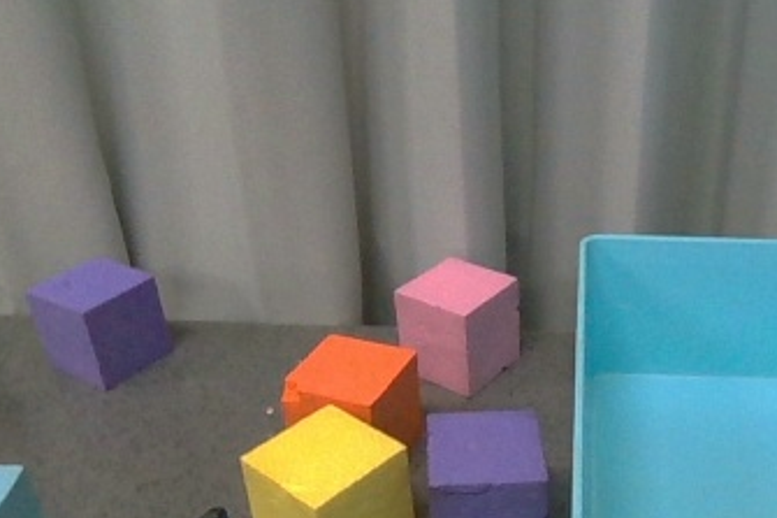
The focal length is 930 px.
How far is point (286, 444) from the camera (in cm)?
46.4
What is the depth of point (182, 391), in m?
0.625
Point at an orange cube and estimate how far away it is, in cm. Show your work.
Location: (362, 375)
Opposite edges: (289, 374), (419, 399)
Apparent span = √((419 - 289)² + (399 - 374)²) = 132 px
Actual span ≈ 7.6 cm
Distance = focal length × actual span / apparent span = 930 × 7.6 / 132 = 53.5 cm
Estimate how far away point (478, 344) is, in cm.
61.5
